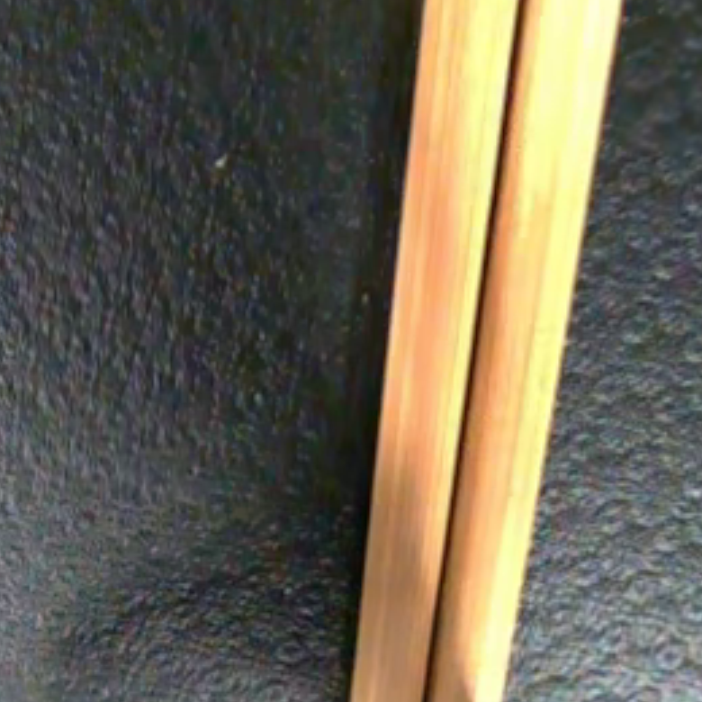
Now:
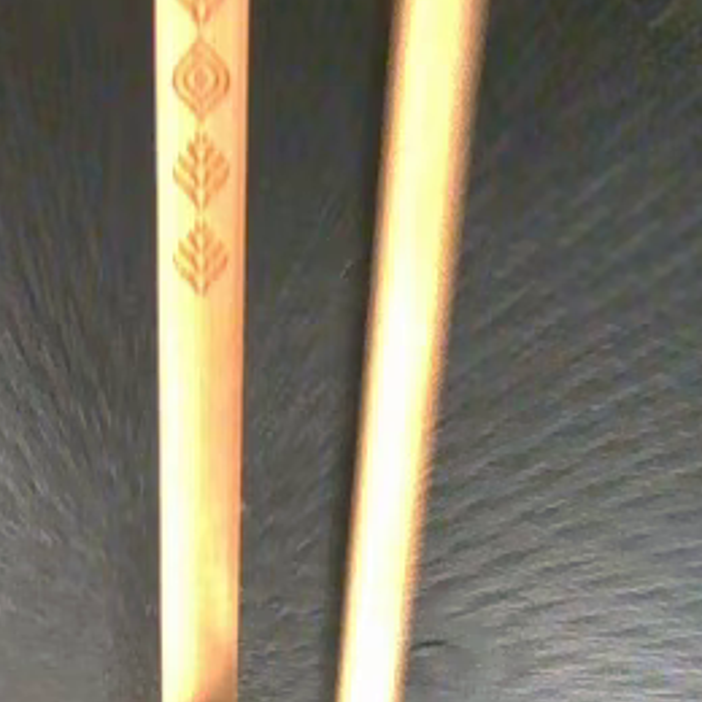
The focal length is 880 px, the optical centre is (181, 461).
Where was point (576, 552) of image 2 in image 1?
[680, 648]
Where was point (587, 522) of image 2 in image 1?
[696, 611]
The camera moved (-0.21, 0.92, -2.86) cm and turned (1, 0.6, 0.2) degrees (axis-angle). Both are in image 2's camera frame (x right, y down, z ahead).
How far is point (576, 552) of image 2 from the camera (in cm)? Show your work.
Match in image 1: (680, 648)
Lens distortion: small
Without the rotation = (680, 648) rotated by (-1, -0.6, -0.2) degrees = (670, 661)
Shift in y = 661 - 552 = 109 px
Pixels from centre = 661 - 461 = 200 px
Depth = (focal length * move down - pixels from centre * move ahead) / shift = (880 * 0.92 - 200 * (-2.86)) / 109 = (809.6 - (-572)) / 109 = 1381.6 / 109 = 12.7 cm
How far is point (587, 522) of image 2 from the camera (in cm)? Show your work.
Match in image 1: (696, 611)
Lens distortion: small
Without the rotation = (696, 611) rotated by (-1, -0.6, -0.2) degrees = (686, 624)
Shift in y = 624 - 522 = 102 px
Pixels from centre = 624 - 461 = 163 px
Depth = (focal length * move down - pixels from centre * move ahead) / shift = (880 * 0.92 - 163 * (-2.86)) / 102 = (809.6 - (-466.18)) / 102 = 1275.78 / 102 = 12.5 cm
